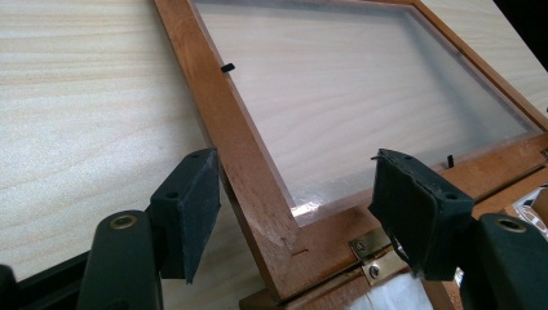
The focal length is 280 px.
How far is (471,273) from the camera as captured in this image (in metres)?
0.06

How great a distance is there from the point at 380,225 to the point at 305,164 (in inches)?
3.03

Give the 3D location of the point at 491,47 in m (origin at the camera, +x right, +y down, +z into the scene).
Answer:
(0.277, -0.138, 0.354)

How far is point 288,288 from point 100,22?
0.534ft

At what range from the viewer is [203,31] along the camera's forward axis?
5.67 inches

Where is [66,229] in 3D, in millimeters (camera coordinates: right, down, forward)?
(-81, 29, 108)

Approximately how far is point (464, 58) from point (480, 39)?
155 mm

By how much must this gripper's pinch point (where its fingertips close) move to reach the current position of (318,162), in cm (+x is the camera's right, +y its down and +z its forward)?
(1.7, -0.3, 5.7)

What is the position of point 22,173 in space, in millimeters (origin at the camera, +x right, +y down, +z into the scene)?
(-99, 7, 110)

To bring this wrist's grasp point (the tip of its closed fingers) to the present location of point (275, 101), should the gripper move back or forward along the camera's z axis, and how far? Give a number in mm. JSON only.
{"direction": "forward", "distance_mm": 62}

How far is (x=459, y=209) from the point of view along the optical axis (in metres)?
0.07

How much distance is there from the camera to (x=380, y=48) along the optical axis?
250 mm

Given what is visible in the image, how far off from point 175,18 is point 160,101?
0.138 feet

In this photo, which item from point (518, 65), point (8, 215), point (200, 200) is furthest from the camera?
point (518, 65)

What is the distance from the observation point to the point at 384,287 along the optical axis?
104 mm

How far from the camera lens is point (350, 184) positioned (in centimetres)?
17.3

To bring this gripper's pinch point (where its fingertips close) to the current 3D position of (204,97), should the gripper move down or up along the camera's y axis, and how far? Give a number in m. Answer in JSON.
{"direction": "up", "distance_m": 0.032}

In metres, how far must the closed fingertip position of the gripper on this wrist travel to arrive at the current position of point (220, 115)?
0.04

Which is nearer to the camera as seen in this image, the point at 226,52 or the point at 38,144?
the point at 38,144

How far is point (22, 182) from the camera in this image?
109mm

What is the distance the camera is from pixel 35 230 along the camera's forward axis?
4.10 inches

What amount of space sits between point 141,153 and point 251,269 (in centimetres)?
7.4

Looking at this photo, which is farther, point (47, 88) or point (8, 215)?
point (47, 88)

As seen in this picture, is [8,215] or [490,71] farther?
[490,71]

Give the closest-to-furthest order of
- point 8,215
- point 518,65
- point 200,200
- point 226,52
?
point 200,200, point 8,215, point 226,52, point 518,65

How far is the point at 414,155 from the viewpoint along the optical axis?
0.682ft

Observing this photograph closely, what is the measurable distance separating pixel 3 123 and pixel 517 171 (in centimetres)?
25.7
